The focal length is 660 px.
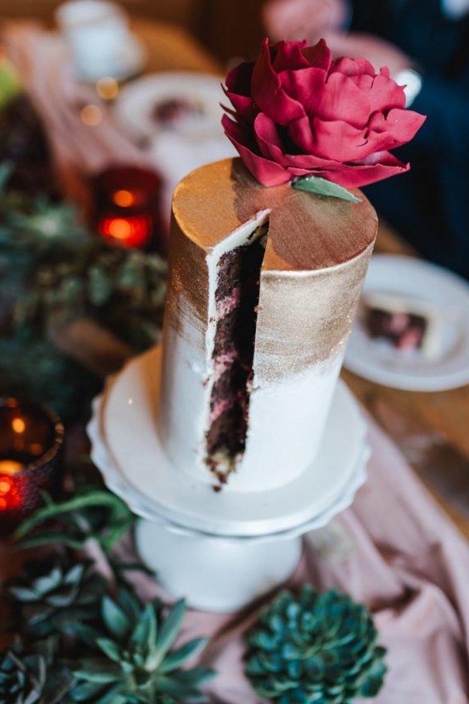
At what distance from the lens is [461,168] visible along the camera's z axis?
1.55m

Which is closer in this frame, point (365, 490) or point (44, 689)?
point (44, 689)

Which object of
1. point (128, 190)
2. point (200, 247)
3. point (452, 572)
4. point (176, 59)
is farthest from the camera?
point (176, 59)

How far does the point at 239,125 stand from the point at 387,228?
727mm

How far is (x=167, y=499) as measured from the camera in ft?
1.60

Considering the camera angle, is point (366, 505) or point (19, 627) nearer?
point (19, 627)

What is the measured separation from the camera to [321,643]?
51 centimetres

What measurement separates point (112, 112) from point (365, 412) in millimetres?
767

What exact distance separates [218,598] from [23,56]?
117cm

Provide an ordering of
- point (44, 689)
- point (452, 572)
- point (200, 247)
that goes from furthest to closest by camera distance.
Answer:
point (452, 572)
point (44, 689)
point (200, 247)

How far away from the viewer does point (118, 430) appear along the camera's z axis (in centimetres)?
54

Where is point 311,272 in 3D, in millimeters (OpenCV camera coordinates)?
(45, -46, 384)

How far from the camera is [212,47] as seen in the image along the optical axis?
9.51 feet

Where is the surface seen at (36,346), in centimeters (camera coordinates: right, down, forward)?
(-23, -1, 76)

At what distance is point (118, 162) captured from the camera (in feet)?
3.47

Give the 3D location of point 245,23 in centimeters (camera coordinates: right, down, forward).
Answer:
(5, -138, 281)

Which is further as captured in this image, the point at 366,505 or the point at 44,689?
the point at 366,505

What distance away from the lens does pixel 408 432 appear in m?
0.74

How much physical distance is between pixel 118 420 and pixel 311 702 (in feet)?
0.86

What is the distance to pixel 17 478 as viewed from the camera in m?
0.52

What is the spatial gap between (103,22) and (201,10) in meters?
1.72

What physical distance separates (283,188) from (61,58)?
3.43 ft

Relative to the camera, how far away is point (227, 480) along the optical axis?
0.50 m
